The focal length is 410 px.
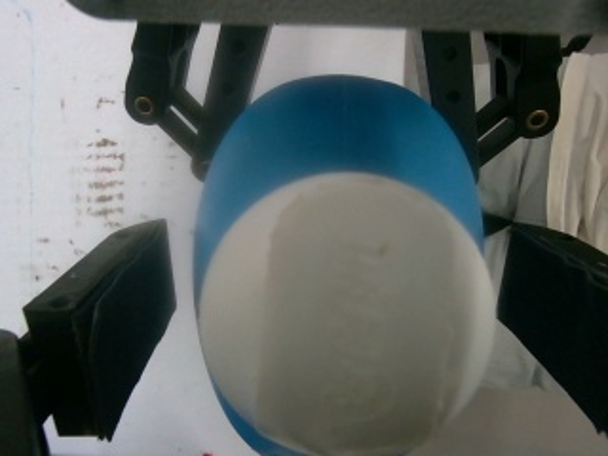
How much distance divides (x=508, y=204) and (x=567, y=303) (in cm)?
44.3

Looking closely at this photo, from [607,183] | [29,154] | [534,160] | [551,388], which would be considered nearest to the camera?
[29,154]

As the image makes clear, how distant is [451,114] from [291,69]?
0.887 ft

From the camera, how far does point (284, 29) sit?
332 millimetres

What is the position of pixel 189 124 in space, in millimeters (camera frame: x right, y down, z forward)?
(-27, -24, 97)

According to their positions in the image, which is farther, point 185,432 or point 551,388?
point 551,388

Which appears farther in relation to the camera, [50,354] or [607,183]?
[607,183]

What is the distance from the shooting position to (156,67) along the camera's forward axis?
8.1 cm

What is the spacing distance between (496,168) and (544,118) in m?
0.424

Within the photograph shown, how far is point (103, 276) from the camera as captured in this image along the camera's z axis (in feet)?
0.301

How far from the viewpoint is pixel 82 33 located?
329 millimetres

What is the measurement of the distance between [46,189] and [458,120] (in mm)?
347

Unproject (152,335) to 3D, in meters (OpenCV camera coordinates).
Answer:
(-0.042, 0.030, 0.114)

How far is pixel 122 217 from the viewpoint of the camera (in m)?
0.335

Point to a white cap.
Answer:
[346,314]

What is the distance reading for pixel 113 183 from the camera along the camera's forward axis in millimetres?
333

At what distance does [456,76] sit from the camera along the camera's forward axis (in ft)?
0.263

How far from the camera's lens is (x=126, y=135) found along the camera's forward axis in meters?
0.332
